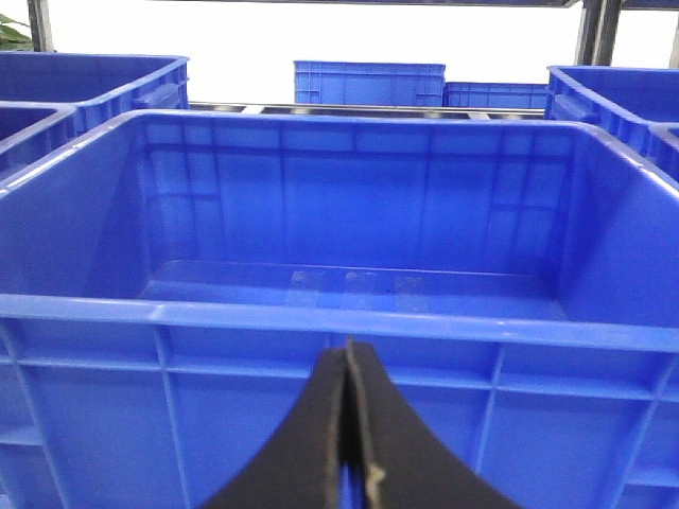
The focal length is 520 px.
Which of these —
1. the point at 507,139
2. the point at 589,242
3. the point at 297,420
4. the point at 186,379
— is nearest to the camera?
the point at 297,420

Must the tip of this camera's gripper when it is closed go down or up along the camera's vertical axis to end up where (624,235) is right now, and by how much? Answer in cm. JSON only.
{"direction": "up", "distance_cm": 3.7}

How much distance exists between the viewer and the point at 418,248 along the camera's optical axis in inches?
21.02

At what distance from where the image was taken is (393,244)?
1.749 ft

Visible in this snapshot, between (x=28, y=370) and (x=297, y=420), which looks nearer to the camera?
(x=297, y=420)

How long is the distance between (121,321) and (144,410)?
51 millimetres

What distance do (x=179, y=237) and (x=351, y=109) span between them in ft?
2.303

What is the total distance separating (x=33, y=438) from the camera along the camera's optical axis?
0.795ft

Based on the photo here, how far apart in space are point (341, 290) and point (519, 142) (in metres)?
0.216

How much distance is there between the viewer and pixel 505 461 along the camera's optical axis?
0.237m

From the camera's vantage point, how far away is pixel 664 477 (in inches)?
9.25

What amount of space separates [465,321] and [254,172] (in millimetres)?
344

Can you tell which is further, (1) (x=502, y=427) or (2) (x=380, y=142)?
(2) (x=380, y=142)

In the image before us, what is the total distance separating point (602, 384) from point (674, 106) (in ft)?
2.385

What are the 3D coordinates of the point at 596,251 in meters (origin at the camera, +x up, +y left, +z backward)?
(-0.008, -0.211, -0.426)

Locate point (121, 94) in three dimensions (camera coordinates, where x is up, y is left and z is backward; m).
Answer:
(0.161, 0.234, -0.574)

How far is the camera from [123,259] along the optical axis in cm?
46.9

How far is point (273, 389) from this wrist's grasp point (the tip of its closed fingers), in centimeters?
11.8

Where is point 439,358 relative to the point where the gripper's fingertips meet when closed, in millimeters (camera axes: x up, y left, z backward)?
(-15, -39, -96)

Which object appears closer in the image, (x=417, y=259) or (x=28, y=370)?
(x=28, y=370)

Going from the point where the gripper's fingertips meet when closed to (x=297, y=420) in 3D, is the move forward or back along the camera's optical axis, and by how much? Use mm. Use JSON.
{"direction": "back", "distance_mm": 33}

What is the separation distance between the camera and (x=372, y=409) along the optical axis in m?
0.086

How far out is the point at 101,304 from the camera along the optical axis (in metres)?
0.215

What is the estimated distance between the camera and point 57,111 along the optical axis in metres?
0.482

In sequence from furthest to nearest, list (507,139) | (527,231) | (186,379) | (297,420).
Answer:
(527,231)
(507,139)
(186,379)
(297,420)

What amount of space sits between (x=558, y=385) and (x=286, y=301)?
0.318 m

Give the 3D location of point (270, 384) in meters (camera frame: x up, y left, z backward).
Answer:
(-0.061, 0.028, -0.225)
